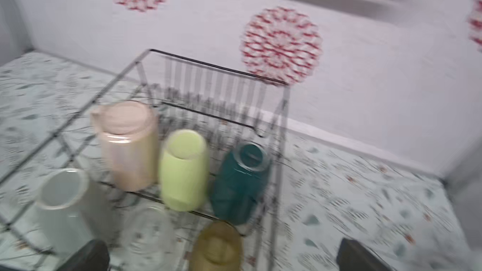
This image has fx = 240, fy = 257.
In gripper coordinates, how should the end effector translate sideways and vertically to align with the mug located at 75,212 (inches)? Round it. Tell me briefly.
Go 6 inches to the left and 5 inches down.
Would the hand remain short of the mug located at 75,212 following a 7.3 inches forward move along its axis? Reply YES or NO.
NO
